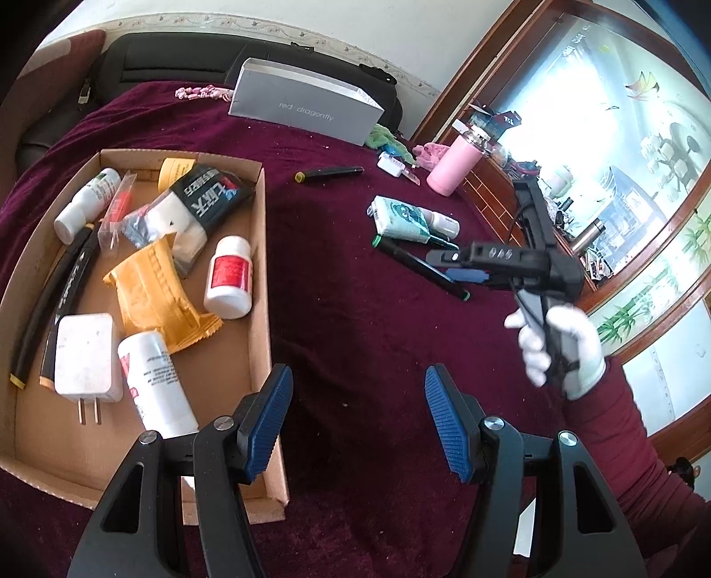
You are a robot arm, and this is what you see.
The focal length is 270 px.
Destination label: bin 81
Q1. How far is the spot at x=373, y=391 from me, looking through this camera in metres?
A1. 0.206m

Q2. Figure out whether the spot at x=343, y=278 or the box at x=262, y=266 is nearer the camera.
A2. The box at x=262, y=266

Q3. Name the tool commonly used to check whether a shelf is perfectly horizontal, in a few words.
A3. A spirit level

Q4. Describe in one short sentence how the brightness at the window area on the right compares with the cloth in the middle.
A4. The window area on the right is much brighter than the dark cloth in the middle.

Q5. Report the depth value at the maroon cloth at x=355, y=311. (Unit: metres)
A5. 0.246m

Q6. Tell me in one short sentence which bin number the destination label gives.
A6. The destination label gives bin 81.

Q7. Camera distance of the spot at x=536, y=372 in metres?
A7. 0.223m

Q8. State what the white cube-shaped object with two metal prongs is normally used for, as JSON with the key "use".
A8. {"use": "plugging into a wall outlet to charge devices"}

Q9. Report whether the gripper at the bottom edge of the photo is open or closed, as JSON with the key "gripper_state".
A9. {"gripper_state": "open"}

